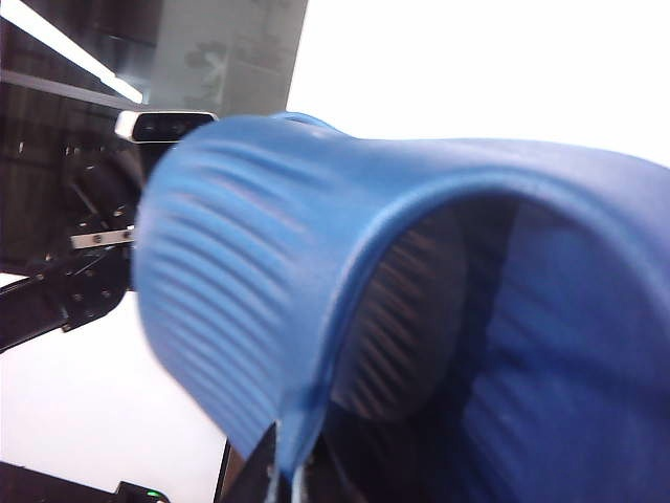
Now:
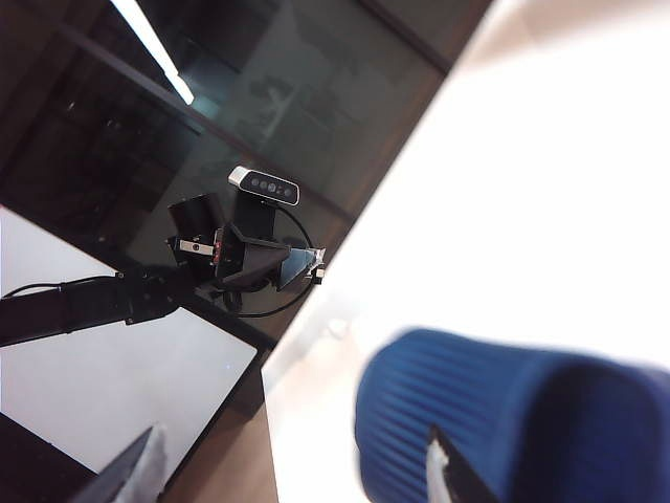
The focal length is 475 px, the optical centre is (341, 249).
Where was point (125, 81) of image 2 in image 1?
[64, 102]
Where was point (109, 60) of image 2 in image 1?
[40, 86]
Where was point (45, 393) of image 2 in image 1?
[75, 425]
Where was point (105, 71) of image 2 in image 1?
[41, 100]
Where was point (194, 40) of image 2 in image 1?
[113, 33]
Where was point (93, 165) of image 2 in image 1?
[69, 196]
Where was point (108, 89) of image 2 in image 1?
[51, 116]
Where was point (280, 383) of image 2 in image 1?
hidden
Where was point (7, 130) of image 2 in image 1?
out of view
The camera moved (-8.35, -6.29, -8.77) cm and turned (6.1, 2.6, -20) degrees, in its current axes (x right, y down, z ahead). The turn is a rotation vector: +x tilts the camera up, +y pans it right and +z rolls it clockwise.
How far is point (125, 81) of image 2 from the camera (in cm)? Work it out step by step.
In image 1: (64, 102)
Lens distortion: small
Without the rotation = (64, 102) rotated by (-6.1, -2.6, 20) degrees = (104, 65)
Shift in x = 104 − 125 = -21 px
Pixels from centre = 104 − 341 = -237 px
Depth = (focal length × move right − pixels from centre × move ahead) / shift = (475 × (-8.35) − (-237) × (-8.77)) / (-21) = (-3966.25 − 2078.49) / (-21) = -6044.74 / (-21) = 287.8 cm
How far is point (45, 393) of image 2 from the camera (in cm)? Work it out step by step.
In image 1: (75, 425)
Lens distortion: small
Without the rotation = (75, 425) rotated by (-6.1, -2.6, 20) degrees = (-21, 376)
Shift in x = -21 − 45 = -66 px
Pixels from centre = -21 − 341 = -362 px
Depth = (focal length × move right − pixels from centre × move ahead) / shift = (475 × (-8.35) − (-362) × (-8.77)) / (-66) = (-3966.25 − 3174.74) / (-66) = -7140.99 / (-66) = 108.2 cm
